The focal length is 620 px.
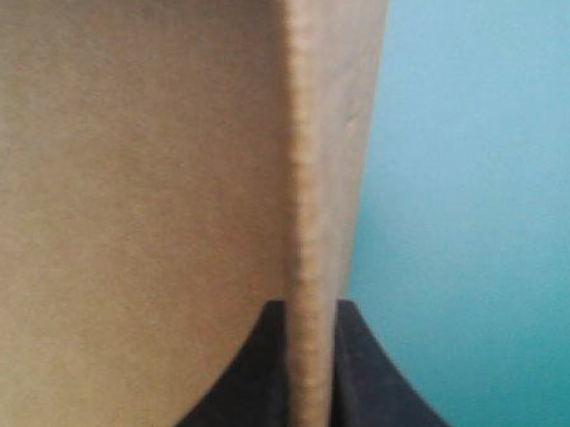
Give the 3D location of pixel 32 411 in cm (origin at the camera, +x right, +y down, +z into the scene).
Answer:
(-8.1, 6.3, 20.6)

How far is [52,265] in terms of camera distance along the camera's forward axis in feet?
0.634

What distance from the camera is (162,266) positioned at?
187mm

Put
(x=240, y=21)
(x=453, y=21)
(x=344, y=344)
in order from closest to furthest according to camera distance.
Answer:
(x=344, y=344)
(x=240, y=21)
(x=453, y=21)

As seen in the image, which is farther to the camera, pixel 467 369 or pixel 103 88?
pixel 467 369

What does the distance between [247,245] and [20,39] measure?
3.42 inches

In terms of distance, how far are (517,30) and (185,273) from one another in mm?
164

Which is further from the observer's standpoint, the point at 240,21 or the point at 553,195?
the point at 553,195

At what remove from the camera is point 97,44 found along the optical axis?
17.5cm

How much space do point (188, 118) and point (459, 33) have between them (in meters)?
0.128

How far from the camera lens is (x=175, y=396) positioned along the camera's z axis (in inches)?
7.74

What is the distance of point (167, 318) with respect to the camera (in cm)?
19.0

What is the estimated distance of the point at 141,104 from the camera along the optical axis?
17.7 centimetres

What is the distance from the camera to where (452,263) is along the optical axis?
0.254 meters

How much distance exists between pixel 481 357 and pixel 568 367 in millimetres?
36

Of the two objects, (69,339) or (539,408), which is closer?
(69,339)

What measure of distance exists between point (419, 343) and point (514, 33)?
0.432 feet

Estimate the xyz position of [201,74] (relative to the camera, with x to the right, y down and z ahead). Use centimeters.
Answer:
(-2.3, -3.9, 17.2)

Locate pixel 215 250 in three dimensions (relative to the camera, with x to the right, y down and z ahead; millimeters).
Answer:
(-20, 11, 183)

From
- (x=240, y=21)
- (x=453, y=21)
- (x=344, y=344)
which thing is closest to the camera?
(x=344, y=344)

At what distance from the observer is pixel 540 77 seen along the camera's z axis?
24.7cm

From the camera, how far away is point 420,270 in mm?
254

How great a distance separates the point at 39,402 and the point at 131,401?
0.102ft
